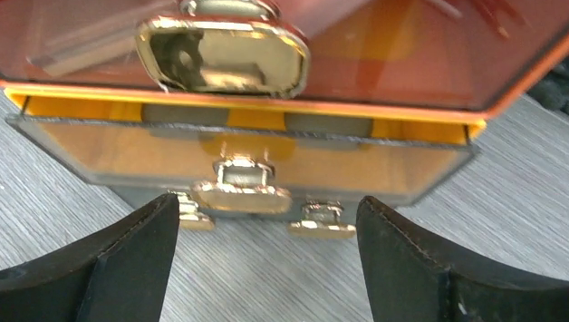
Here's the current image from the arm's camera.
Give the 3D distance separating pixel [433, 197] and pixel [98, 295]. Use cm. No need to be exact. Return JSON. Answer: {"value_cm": 24}
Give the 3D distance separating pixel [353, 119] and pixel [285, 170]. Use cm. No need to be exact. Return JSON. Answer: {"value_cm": 4}
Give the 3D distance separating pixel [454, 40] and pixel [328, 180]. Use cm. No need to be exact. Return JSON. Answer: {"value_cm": 9}
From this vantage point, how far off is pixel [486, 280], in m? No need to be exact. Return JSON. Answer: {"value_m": 0.07}
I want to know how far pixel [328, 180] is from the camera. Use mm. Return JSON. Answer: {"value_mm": 178}
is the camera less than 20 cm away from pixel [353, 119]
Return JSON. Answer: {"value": true}
